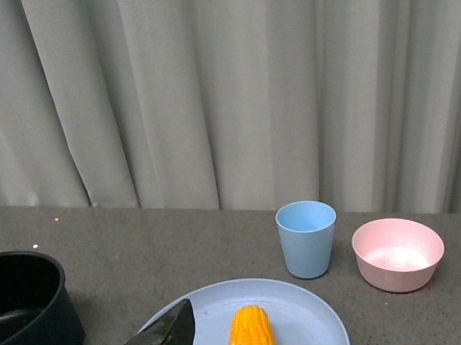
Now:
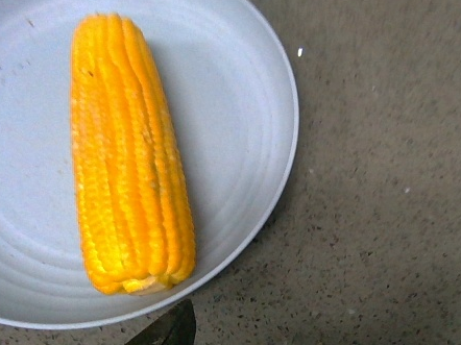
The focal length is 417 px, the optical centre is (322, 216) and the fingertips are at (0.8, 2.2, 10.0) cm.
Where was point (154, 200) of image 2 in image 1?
out of view
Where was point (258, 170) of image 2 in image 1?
out of view
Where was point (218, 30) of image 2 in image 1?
[305, 316]
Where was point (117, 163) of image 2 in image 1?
out of view
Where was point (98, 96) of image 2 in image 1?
[248, 339]
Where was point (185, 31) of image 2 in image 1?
[287, 317]
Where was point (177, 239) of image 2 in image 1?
out of view
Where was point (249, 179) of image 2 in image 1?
out of view
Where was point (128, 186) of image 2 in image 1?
out of view
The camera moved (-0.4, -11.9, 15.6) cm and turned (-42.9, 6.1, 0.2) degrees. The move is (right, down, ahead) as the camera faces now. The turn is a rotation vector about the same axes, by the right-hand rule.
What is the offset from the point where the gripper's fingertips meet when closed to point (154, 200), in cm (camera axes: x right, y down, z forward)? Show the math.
Match in image 1: out of view, so can't triangulate
Depth ≈ 19.3 cm
Right of the camera = (x - centre x) * depth / focal length = (154 - 322) * 19.3 / 417 = -7.8 cm
Down from the camera = (y - centre y) * depth / focal length = (200 - 216) * 19.3 / 417 = -0.7 cm
From the fingertips = (right, down, depth) - fingertips = (-7.8, -0.7, 19.3) - (0.8, 2.2, 10.0) = (-8.6, -2.9, 9.3) cm
Between the fingers? no
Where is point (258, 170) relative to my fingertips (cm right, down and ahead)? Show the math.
Match in image 1: out of view, so can't triangulate
Depth ≈ 23.9 cm
Right of the camera = (x - centre x) * depth / focal length = (258 - 322) * 23.9 / 417 = -3.7 cm
Down from the camera = (y - centre y) * depth / focal length = (170 - 216) * 23.9 / 417 = -2.6 cm
From the fingertips = (right, down, depth) - fingertips = (-3.7, -2.6, 23.9) - (0.8, 2.2, 10.0) = (-4.5, -4.8, 13.9) cm
Between the fingers? no
